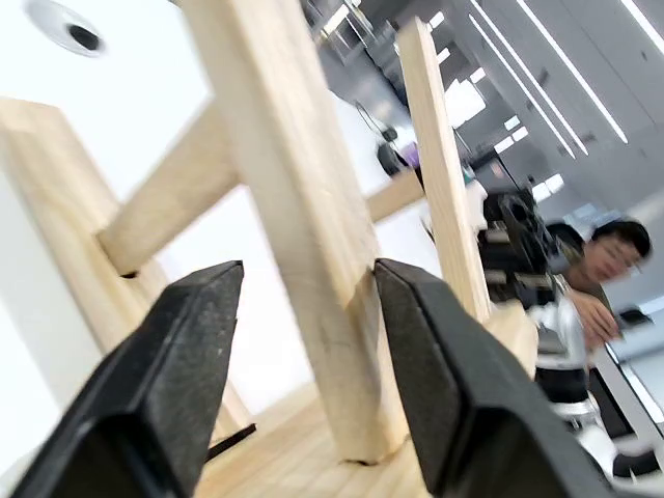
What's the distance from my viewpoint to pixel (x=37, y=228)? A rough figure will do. Roughly 16 centimetres
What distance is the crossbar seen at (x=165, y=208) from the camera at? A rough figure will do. Roughly 14 centimetres
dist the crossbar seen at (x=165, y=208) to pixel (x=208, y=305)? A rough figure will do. Roughly 8 centimetres
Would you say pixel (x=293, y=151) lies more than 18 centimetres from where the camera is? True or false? False
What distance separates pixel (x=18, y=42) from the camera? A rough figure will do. Roughly 20 centimetres
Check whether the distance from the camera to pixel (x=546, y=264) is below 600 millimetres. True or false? True
